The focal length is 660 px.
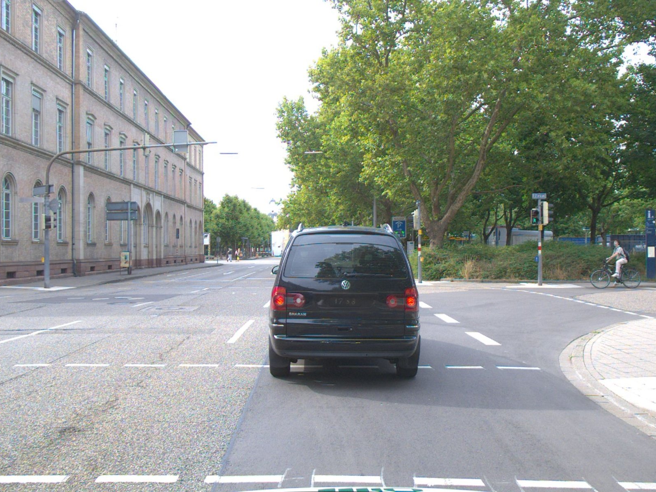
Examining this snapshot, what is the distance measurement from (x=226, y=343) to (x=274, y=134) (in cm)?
4131

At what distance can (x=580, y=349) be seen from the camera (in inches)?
393

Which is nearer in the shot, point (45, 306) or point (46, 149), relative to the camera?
point (45, 306)

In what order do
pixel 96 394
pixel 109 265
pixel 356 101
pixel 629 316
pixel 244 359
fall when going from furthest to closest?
pixel 109 265, pixel 356 101, pixel 629 316, pixel 244 359, pixel 96 394

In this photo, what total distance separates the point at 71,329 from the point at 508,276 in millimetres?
20262

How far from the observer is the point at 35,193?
28.0m

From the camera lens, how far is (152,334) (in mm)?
11372

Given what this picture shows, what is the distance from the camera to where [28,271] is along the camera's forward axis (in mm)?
30101

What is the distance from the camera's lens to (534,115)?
28956 millimetres

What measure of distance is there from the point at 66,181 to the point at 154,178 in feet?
60.3

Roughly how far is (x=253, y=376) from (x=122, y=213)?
113 ft

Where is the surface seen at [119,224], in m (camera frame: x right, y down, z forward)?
(-13.69, -1.33, 43.68)

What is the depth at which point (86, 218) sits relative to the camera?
37142mm

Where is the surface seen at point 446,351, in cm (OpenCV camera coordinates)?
(172, 146, 964)

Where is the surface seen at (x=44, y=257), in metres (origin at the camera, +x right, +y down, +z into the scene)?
(-13.67, 0.52, 32.15)

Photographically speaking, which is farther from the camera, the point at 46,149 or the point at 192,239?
the point at 192,239

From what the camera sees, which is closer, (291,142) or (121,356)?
(121,356)

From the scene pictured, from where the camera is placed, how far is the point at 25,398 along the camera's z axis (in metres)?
6.60

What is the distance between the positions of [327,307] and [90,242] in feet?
114

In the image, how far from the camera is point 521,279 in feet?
90.9

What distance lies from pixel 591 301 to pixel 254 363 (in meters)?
11.9

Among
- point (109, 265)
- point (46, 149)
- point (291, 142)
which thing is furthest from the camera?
point (291, 142)

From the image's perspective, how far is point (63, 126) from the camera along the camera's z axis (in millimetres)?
35208
